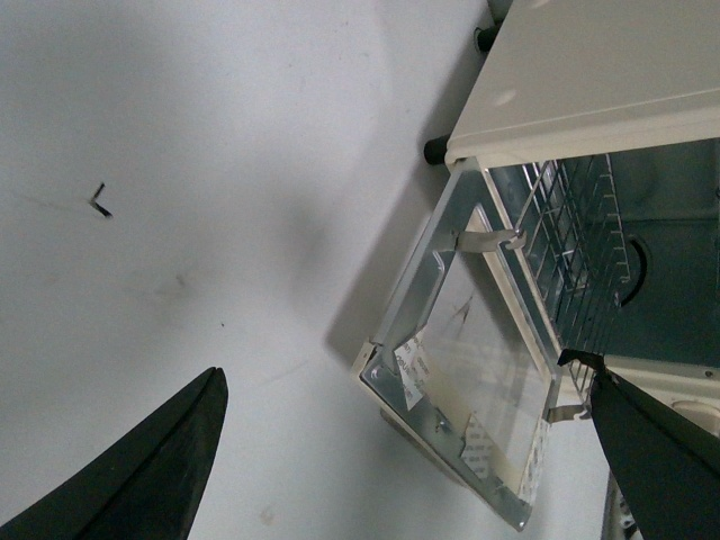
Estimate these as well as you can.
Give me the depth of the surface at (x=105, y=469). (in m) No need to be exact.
0.07
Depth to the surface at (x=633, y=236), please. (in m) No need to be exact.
0.46
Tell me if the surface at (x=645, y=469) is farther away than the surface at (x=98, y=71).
no
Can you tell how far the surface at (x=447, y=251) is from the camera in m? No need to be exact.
0.25
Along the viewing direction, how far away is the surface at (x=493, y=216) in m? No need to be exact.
0.29
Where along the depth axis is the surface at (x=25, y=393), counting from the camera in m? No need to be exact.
0.14
